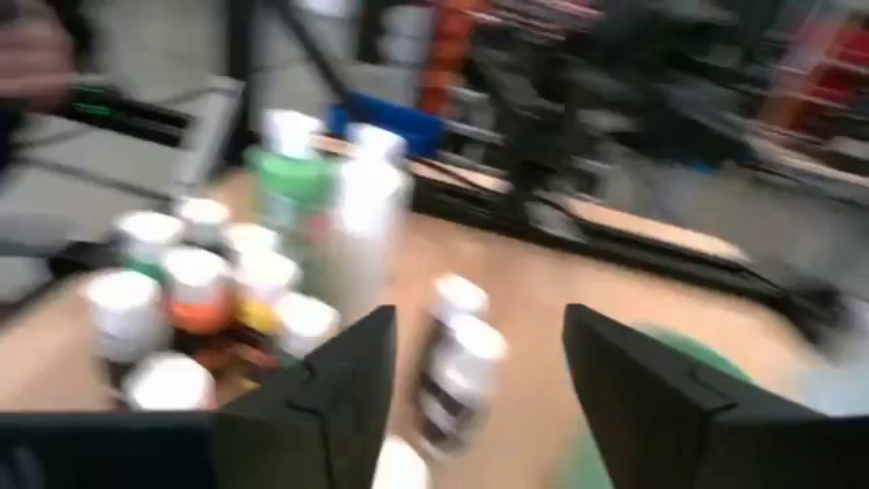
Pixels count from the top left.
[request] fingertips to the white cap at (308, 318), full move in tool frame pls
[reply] left: 7.9 centimeters, down: 6.1 centimeters and forward: 11.0 centimeters
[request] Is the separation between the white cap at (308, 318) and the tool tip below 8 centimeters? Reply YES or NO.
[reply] NO
